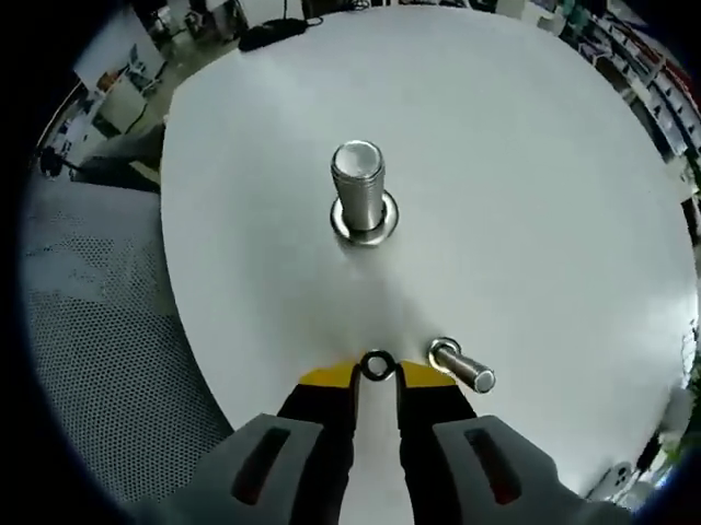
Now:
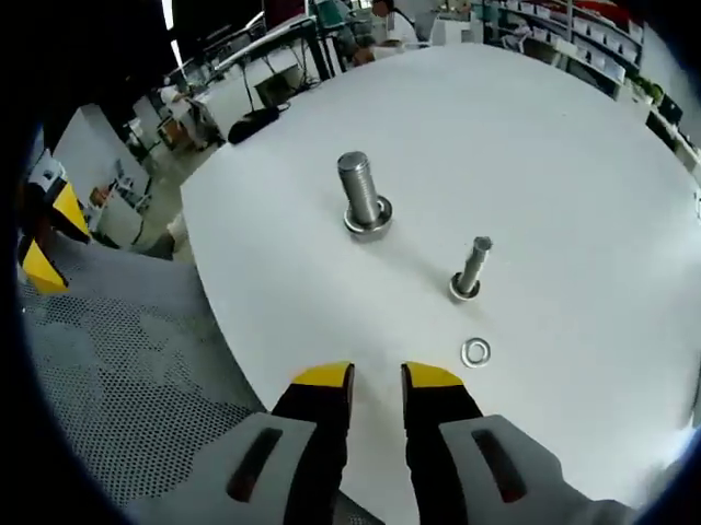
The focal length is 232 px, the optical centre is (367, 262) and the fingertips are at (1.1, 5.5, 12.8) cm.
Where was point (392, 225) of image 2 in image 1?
[393, 235]
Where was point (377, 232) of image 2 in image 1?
[372, 245]
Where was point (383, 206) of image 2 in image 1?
[389, 212]
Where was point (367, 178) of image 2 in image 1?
[375, 186]
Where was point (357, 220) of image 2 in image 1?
[349, 223]
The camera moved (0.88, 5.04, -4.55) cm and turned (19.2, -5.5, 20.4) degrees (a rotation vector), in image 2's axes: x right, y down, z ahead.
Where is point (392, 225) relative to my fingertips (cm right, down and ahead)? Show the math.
Match in image 1: (393, 235)
Lens distortion: small
Corrected for the turn = (393, 235) rotated by (-19.2, 5.5, -20.4) degrees = (419, 300)
Shift in y = 300 - 225 = 75 px
Pixels from centre = 300 - 262 = 38 px
Depth = (focal length * move down - pixels from centre * move ahead) / shift = (232 * 5.04 - 38 * (-4.55)) / 75 = (1169.28 - (-172.9)) / 75 = 1342.18 / 75 = 17.9 cm
Right of the camera = (x - centre x) * depth / focal length = (392 - 367) * 17.9 / 232 = 1.9 cm
Down from the camera = (y - centre y) * depth / focal length = (225 - 262) * 17.9 / 232 = -2.9 cm
From the fingertips = (right, down, depth) - fingertips = (1.9, -2.9, 17.9) - (1.1, 5.5, 12.8) = (0.8, -8.4, 5.1) cm
Between the fingers? no
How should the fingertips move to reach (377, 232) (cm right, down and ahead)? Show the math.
Match in image 1: (372, 245)
Lens distortion: small
Corrected for the turn = (372, 245) rotated by (-19.2, 5.5, -20.4) degrees = (402, 318)
Shift in y = 318 - 232 = 86 px
Pixels from centre = 318 - 262 = 56 px
Depth = (focal length * move down - pixels from centre * move ahead) / shift = (232 * 5.04 - 56 * (-4.55)) / 86 = (1169.28 - (-254.8)) / 86 = 1424.08 / 86 = 16.6 cm
Right of the camera = (x - centre x) * depth / focal length = (377 - 367) * 16.6 / 232 = 0.7 cm
Down from the camera = (y - centre y) * depth / focal length = (232 - 262) * 16.6 / 232 = -2.1 cm
From the fingertips = (right, down, depth) - fingertips = (0.7, -2.1, 16.6) - (1.1, 5.5, 12.8) = (-0.4, -7.6, 3.8) cm
Between the fingers? no
